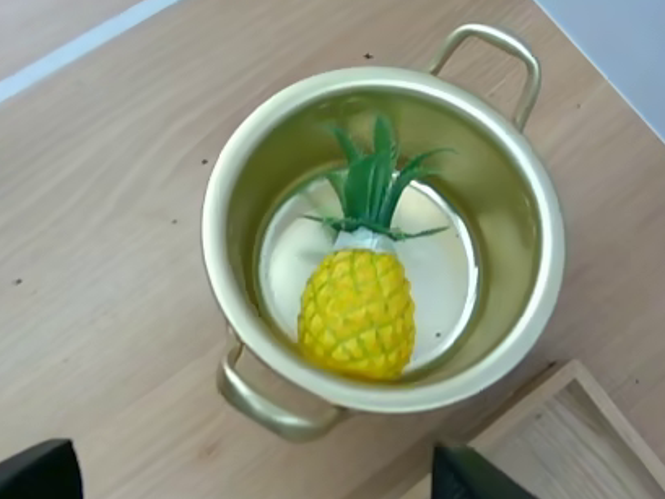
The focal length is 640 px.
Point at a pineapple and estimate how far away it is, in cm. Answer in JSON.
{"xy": [358, 303], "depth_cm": 28.4}
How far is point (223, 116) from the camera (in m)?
0.372
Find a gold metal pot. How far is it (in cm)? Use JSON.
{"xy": [495, 192], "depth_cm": 32.3}
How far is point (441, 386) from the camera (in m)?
0.271
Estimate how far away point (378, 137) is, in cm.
32.0
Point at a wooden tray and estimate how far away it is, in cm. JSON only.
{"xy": [563, 441], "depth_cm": 33.0}
